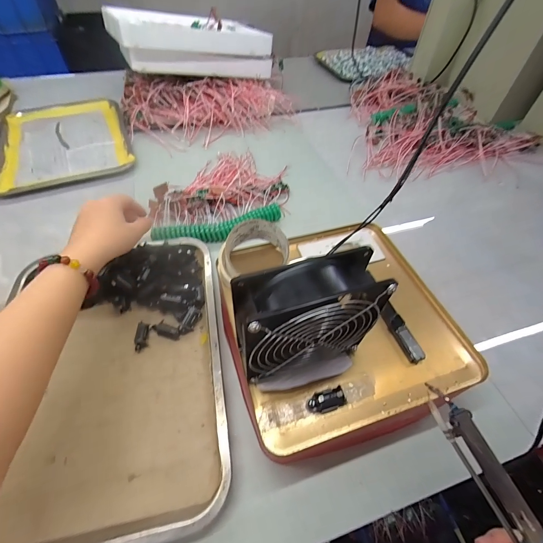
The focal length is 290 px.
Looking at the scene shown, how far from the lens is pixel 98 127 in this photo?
2.194 ft

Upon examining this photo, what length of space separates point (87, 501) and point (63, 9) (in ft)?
7.980

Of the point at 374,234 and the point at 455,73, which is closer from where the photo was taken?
the point at 374,234

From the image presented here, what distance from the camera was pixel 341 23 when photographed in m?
1.829

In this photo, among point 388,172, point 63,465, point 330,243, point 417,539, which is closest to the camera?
point 63,465

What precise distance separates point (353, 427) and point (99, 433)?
258 millimetres

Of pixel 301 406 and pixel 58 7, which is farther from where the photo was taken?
pixel 58 7

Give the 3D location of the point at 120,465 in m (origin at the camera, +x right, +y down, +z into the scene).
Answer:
(-0.150, 0.192, 0.286)

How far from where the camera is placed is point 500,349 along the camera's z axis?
15.39 inches

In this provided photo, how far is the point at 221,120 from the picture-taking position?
0.683 metres

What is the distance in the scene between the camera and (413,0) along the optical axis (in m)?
0.972

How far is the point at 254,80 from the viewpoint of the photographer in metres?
0.746

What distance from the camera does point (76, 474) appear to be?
0.279m

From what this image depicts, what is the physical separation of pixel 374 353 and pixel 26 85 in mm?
1056

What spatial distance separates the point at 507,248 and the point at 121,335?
841 millimetres

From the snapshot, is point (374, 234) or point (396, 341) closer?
point (396, 341)

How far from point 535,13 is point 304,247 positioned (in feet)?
2.495

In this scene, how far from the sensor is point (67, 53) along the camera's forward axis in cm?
152.4

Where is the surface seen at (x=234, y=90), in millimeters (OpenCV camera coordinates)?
(-88, -431, 687)

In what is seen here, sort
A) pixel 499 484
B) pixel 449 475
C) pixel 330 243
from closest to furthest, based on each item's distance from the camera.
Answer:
pixel 499 484 < pixel 449 475 < pixel 330 243

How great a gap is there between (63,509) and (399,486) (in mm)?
309

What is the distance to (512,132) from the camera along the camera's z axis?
2.257ft

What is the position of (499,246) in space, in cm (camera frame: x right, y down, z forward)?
(57.0, -6.2, 72.1)
